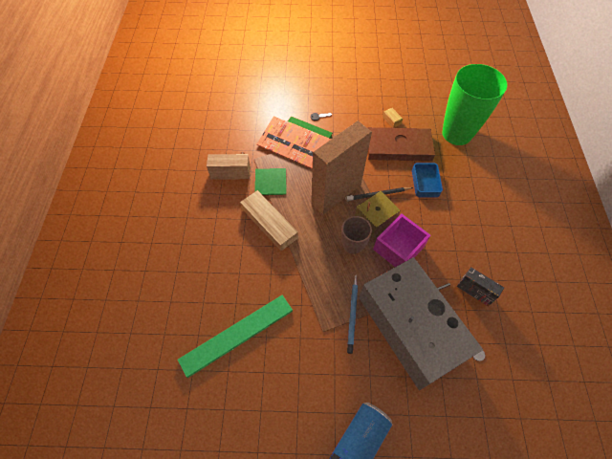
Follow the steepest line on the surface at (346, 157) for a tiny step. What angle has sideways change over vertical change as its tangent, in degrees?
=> 1
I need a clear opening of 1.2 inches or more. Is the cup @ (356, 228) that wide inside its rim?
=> Yes
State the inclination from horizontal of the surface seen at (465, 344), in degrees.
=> 0
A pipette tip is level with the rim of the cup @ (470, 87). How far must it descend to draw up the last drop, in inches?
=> 5.7
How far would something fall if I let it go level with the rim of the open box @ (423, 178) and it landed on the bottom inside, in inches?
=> 0.7
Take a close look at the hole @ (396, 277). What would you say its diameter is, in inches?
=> 0.6
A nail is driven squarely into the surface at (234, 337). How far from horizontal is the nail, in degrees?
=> 90
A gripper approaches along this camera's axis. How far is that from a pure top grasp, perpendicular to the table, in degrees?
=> 29
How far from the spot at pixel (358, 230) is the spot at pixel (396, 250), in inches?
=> 3.3
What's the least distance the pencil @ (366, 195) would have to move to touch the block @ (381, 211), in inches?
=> 0.5
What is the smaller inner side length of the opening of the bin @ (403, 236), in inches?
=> 2.3
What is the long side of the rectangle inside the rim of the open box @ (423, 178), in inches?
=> 2.8
